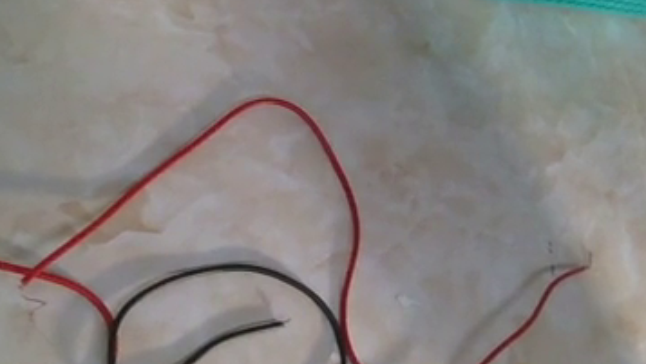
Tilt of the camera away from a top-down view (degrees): 36°
